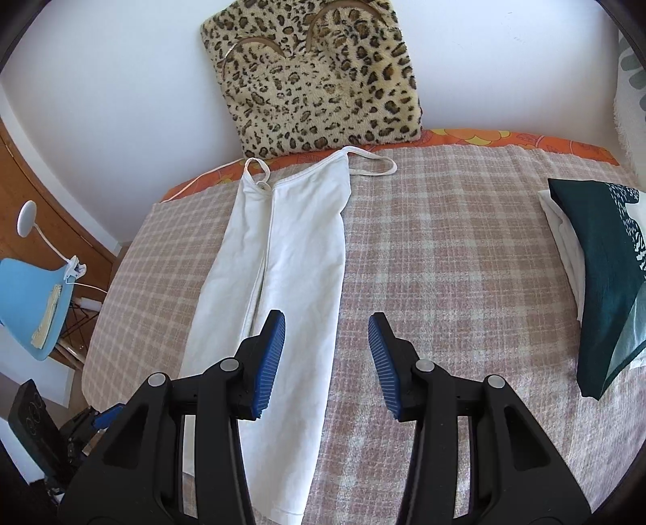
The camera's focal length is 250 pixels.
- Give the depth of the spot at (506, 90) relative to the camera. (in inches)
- about 11.9 inches
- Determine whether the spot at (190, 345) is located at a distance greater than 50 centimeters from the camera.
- no
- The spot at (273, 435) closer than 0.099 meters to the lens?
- no
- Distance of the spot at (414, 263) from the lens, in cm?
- about 24.1 centimeters
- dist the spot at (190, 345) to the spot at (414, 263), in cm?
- about 27.6 centimeters
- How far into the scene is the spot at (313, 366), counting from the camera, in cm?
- about 20.7 centimeters
